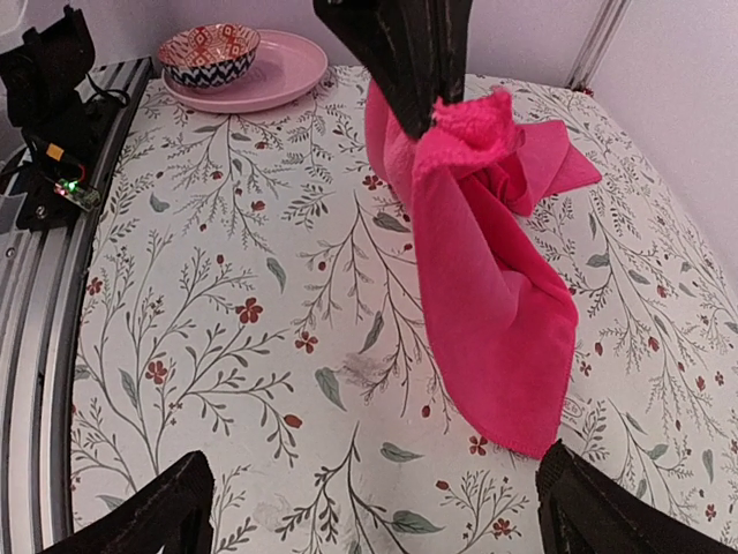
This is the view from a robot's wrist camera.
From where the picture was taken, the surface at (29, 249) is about 0.253 m away.
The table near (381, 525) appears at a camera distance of 0.197 m.
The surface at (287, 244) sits 0.299 m from the camera.
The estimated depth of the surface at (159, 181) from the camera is 0.316 m.
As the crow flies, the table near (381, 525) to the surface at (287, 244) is 0.210 m.
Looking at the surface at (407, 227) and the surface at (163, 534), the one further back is the surface at (407, 227).
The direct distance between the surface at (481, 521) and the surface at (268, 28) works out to 0.600 m.
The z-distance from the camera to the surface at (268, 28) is 0.464 m.
